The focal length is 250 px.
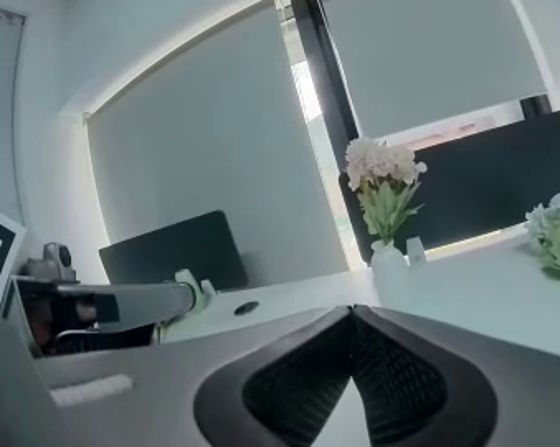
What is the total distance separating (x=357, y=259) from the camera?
0.826m

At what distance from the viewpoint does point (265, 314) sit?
1.913 feet

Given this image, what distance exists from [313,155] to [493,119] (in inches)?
25.68

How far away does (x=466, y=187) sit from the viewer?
42.9 cm

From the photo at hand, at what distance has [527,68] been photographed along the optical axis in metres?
0.435

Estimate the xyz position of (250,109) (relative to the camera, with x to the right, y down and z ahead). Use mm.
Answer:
(-116, -383, 823)

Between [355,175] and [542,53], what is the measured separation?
32.59 inches

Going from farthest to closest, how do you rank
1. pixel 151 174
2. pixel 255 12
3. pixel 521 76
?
1. pixel 151 174
2. pixel 255 12
3. pixel 521 76

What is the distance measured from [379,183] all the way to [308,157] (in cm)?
46.6

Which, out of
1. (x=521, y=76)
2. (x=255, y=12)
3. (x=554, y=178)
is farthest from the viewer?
(x=255, y=12)

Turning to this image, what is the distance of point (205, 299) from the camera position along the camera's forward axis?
2.686 feet

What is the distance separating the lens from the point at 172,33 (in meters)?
0.859

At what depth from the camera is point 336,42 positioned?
686 mm

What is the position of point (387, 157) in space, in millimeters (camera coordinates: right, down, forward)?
(151, -94, 325)

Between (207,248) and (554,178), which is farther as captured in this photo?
(207,248)

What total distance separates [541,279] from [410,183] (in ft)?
0.878

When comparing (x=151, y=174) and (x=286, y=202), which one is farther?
(x=151, y=174)

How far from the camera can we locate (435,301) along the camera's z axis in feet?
1.172

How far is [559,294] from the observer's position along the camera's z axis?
0.664ft

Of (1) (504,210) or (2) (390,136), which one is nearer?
(1) (504,210)

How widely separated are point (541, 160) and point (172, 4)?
4.051ft

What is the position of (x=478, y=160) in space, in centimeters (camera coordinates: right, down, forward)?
(41.3, -12.6, 40.3)

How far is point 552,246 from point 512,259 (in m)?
0.115
